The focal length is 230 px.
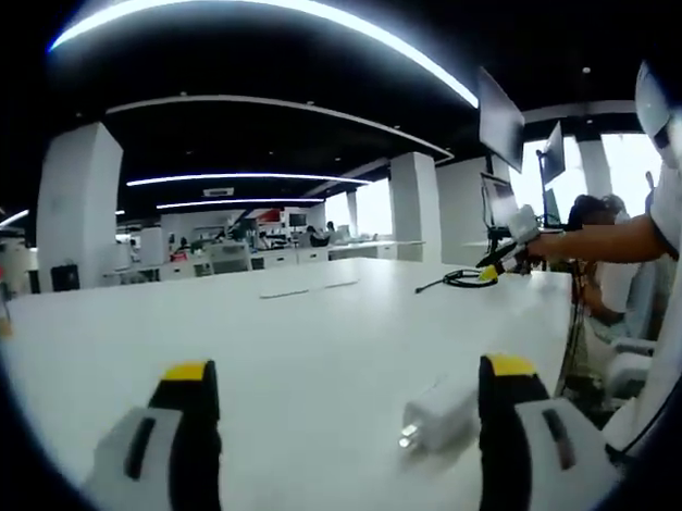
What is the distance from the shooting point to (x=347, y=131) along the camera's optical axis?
3620mm

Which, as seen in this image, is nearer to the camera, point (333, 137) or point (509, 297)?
point (509, 297)

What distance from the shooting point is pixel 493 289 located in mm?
455

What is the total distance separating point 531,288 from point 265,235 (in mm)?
6297

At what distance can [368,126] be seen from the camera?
3.490 metres

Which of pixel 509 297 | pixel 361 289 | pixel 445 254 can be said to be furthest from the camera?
pixel 445 254

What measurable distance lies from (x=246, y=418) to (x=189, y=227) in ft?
23.188

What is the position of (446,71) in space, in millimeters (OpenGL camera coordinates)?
(1085, 1920, -1609)

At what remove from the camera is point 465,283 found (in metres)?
0.516

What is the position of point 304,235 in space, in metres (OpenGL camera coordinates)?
(-0.618, 0.336, -3.793)

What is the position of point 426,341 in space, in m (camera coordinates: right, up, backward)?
(0.113, -0.114, -0.273)

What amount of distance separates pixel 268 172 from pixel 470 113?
4.378 meters

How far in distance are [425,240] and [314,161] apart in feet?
9.740

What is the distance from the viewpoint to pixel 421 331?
30.9 cm

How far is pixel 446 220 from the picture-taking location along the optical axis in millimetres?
5226

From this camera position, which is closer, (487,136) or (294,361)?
(294,361)

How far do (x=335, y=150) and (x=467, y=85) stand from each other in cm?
303.0

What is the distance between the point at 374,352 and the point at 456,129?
453.3 cm

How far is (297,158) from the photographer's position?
14.978 feet

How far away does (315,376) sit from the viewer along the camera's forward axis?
0.716ft

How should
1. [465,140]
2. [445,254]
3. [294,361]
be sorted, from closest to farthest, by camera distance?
[294,361] < [465,140] < [445,254]

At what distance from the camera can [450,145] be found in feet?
13.361

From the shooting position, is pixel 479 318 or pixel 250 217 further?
pixel 250 217
